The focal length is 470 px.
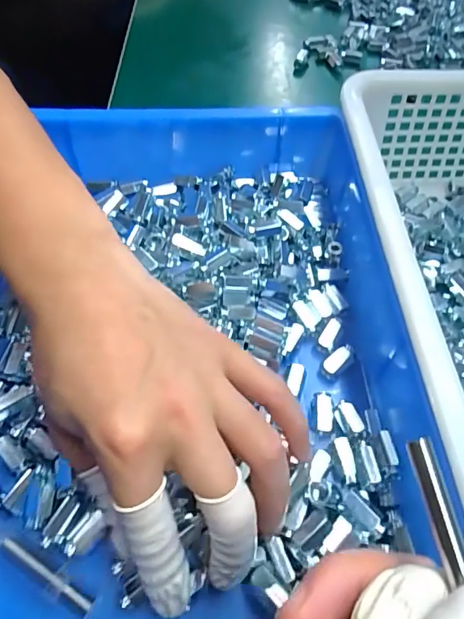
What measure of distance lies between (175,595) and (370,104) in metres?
0.297

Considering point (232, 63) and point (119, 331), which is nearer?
point (119, 331)

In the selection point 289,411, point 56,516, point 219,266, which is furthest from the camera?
point 219,266

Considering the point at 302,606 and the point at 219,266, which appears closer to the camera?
the point at 302,606

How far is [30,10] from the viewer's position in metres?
0.745

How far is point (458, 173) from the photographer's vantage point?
353mm

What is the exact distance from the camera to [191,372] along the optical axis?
0.653ft

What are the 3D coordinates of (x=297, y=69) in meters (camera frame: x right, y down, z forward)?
(0.067, -0.242, 0.439)

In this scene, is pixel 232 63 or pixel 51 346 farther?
pixel 232 63

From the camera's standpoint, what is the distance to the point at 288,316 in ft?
0.974

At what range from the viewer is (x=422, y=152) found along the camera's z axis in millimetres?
339

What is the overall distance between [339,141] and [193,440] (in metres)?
0.236

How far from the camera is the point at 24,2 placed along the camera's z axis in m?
0.734

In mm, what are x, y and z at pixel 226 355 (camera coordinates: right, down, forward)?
(-1, 18, 212)

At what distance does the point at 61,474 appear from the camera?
248 mm

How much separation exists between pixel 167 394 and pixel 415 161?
0.883 ft

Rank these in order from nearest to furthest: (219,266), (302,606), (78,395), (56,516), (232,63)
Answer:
1. (302,606)
2. (78,395)
3. (56,516)
4. (219,266)
5. (232,63)

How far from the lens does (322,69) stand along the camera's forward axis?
17.64 inches

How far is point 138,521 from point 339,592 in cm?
8.3

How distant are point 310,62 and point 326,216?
0.696 feet

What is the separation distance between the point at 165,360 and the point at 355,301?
0.157 meters

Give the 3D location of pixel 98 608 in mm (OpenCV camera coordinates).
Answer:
(-55, 123, 224)

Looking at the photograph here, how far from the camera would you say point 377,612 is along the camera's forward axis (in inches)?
4.78
